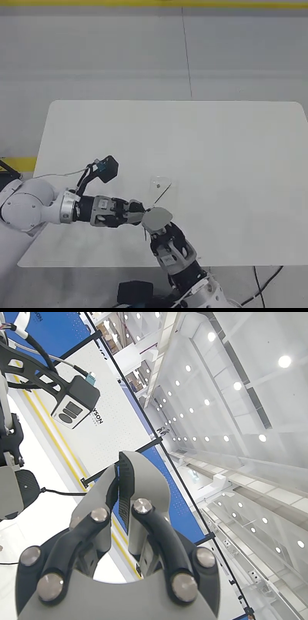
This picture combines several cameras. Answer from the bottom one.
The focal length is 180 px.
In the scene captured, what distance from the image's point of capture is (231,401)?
344.1 centimetres

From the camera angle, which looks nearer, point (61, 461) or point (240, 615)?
point (61, 461)

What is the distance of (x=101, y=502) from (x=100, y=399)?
133.4 cm

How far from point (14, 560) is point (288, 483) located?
4.12 m

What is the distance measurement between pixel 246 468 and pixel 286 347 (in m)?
2.53

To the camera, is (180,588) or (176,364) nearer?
(180,588)

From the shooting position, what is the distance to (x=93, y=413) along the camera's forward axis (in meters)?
1.28

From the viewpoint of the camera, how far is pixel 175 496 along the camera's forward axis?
1.62m

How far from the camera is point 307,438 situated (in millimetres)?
2729

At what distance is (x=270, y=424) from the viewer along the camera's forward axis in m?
3.13

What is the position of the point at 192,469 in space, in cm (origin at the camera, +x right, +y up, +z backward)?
(103.4, -7.2, -524.4)

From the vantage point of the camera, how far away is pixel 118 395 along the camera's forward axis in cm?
130.0

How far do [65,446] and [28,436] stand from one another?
81.9 cm

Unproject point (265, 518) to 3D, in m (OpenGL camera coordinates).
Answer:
(2.361, -1.097, -4.332)

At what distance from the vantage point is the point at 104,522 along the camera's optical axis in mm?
78

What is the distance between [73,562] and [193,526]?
1712 millimetres

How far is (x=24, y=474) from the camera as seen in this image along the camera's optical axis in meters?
0.15

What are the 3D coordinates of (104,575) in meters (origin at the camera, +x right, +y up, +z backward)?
(-0.164, -0.360, -0.620)

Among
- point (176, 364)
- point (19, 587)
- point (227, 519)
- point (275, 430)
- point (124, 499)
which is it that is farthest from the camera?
point (227, 519)

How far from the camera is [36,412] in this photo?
123.4cm

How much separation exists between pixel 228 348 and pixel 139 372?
2160 mm

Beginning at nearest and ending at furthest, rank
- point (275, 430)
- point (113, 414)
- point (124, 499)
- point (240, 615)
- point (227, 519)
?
point (124, 499) < point (113, 414) < point (240, 615) < point (275, 430) < point (227, 519)

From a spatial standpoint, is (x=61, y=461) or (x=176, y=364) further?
(x=176, y=364)
